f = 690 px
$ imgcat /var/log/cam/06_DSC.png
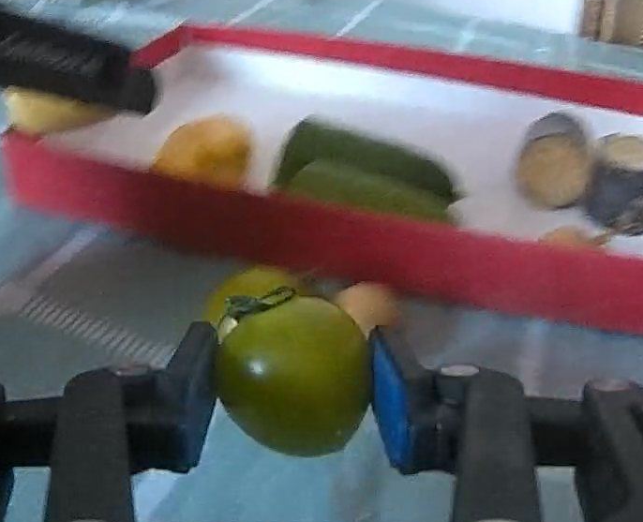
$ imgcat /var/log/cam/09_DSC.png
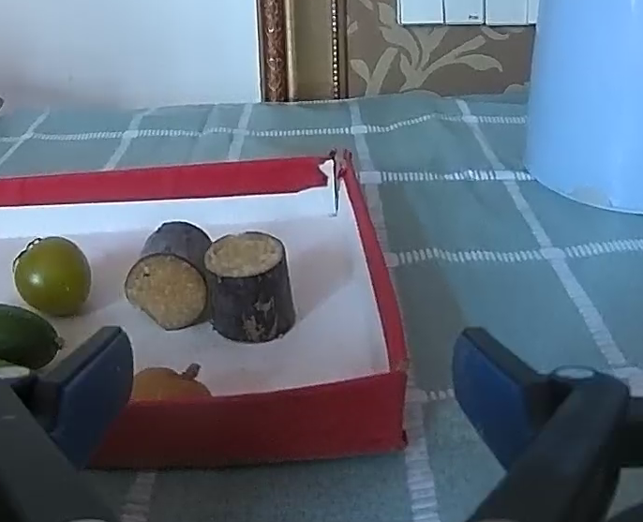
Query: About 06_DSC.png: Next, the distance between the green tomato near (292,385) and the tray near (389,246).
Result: roughly 0.122m
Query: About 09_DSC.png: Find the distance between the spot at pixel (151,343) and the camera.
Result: roughly 0.286m
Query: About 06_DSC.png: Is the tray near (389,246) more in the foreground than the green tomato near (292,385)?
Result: no
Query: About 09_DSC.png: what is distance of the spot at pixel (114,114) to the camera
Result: roughly 0.572m
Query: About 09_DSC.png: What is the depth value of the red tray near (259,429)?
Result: roughly 0.214m
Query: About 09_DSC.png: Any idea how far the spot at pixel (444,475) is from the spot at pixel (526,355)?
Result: roughly 0.075m
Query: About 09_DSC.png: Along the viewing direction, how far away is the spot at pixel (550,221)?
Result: roughly 0.384m
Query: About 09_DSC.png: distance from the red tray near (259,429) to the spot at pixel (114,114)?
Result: roughly 0.430m
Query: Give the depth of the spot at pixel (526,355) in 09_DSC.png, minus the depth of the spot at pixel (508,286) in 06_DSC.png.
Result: 0.038m
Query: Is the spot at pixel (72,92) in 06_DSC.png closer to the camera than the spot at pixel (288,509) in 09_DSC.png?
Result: yes
